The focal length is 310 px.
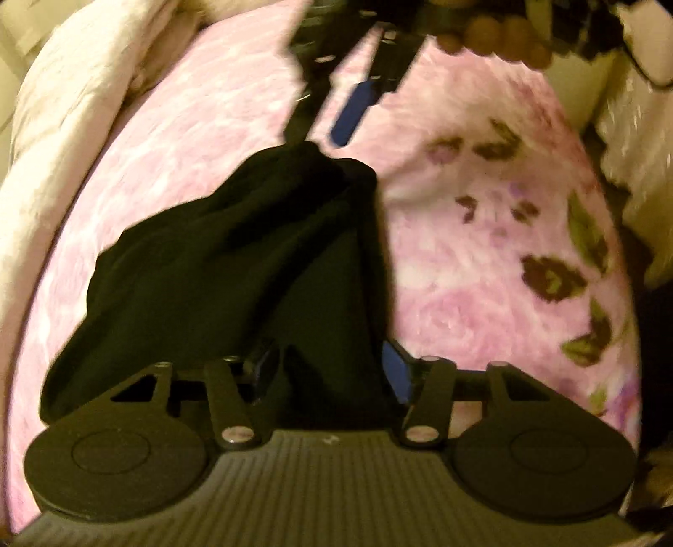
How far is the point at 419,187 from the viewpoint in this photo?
0.868 feet

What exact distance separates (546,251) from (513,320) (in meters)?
0.069

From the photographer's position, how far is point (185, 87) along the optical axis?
1.709 feet

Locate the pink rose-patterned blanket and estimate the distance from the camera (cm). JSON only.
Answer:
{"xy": [462, 294], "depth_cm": 21.9}

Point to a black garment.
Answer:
[236,261]

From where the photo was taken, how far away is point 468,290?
21.9cm

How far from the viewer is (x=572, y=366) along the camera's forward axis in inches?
6.76

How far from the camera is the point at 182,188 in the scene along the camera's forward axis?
348 mm

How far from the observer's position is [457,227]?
24.3 centimetres

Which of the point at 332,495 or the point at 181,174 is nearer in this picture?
the point at 332,495

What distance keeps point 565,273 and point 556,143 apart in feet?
0.509

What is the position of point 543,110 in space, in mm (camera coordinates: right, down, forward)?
(246, -191, 267)

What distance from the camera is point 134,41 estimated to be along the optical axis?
478 mm

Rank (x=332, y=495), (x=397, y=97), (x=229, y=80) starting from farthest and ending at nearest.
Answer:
1. (x=229, y=80)
2. (x=397, y=97)
3. (x=332, y=495)

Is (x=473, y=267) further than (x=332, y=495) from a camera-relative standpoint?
Yes

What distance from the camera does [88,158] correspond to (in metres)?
0.474

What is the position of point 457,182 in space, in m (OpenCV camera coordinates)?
(0.112, -0.082, 0.259)

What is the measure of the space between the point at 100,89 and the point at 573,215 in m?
0.848

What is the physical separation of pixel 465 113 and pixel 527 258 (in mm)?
176
